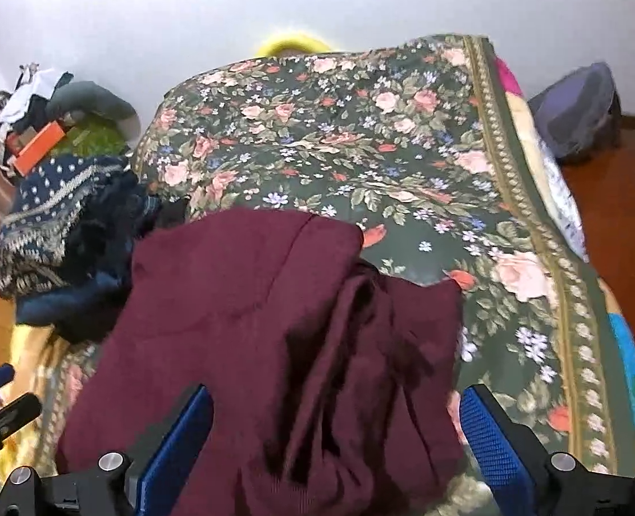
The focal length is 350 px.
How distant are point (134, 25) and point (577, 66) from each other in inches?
75.23

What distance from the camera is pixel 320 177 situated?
0.41m

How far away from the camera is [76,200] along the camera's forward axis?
0.37 m

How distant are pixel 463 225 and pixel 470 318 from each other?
0.328 ft

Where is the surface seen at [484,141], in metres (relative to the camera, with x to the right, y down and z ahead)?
(0.260, -0.191, 0.492)

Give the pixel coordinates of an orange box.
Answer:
(39, 145)

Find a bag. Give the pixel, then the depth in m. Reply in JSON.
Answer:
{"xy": [579, 108], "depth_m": 0.920}

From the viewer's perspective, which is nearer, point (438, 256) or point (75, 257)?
point (438, 256)

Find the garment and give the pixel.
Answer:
(288,353)

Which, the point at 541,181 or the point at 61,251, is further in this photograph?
the point at 541,181

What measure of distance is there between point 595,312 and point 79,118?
6.226ft

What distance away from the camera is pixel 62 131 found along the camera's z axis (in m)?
1.21

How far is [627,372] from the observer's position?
0.597 ft

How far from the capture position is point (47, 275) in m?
0.36

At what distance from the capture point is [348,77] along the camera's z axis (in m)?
0.60

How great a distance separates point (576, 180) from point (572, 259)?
3.469 feet

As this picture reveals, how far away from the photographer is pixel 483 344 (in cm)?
21.0

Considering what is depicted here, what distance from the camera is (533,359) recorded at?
0.656 ft

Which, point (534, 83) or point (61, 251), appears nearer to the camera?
point (61, 251)

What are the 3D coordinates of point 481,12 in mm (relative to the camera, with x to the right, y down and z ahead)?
(600, -965, 995)
